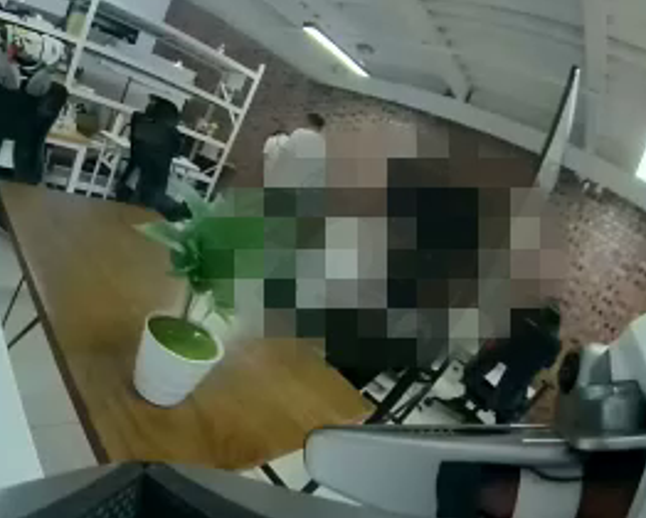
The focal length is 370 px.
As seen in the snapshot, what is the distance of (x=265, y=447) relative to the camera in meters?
0.496

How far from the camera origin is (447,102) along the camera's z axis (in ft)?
15.377

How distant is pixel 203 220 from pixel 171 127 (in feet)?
7.175

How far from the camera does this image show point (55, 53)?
131.6 centimetres

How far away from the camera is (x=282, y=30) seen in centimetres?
460.7

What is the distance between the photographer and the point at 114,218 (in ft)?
3.177

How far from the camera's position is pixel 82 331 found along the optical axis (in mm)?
461

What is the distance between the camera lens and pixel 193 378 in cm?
43.3

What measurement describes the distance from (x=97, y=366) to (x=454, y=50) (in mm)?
4340

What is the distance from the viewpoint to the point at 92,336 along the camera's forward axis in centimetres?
46.6

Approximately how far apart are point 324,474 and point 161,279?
719mm

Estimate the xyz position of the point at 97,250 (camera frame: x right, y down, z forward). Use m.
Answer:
(-0.489, -0.027, 0.722)

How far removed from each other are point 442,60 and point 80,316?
4589 mm

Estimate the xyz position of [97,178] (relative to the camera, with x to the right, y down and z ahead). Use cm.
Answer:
(-188.4, -75.7, 280.3)

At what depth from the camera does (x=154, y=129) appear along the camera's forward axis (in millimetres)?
2179

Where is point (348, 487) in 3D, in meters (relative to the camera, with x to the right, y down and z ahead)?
(0.017, 0.090, 0.144)
